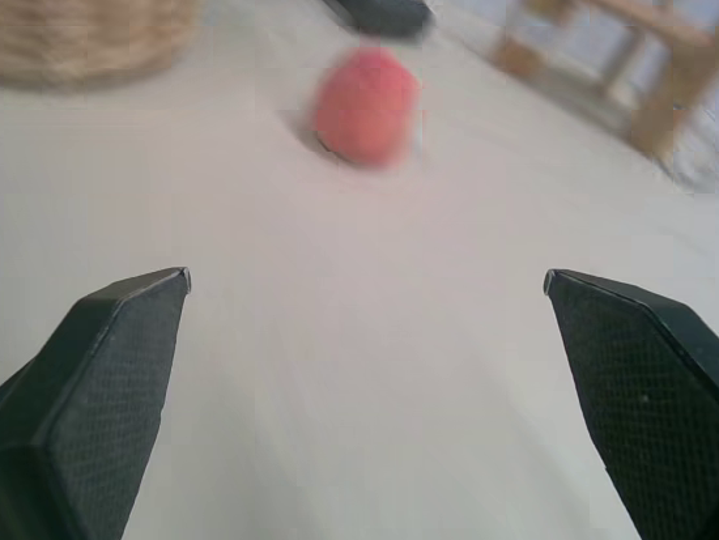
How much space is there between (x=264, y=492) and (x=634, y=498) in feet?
0.343

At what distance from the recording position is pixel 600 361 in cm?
8.5

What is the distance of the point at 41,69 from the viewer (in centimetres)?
24.1

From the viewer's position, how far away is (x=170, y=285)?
0.092 m

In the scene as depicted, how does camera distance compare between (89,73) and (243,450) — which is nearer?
(243,450)

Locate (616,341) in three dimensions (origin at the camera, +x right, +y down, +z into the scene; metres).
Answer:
(0.039, 0.011, 0.081)

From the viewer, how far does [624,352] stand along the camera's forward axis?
78 millimetres

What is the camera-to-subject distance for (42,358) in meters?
0.061

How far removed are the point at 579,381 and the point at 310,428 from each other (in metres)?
0.101

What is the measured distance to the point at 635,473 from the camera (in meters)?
0.075

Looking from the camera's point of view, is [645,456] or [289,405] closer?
[645,456]

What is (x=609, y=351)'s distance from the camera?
0.270 feet

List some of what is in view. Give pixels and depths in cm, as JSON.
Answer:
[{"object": "peach", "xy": [366, 106], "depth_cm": 29.2}]

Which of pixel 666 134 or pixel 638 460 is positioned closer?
pixel 638 460

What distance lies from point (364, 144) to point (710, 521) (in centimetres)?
26.5

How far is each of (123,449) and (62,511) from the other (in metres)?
0.014

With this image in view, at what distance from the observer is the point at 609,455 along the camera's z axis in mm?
81

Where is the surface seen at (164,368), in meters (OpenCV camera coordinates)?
(-0.035, 0.017, 0.090)
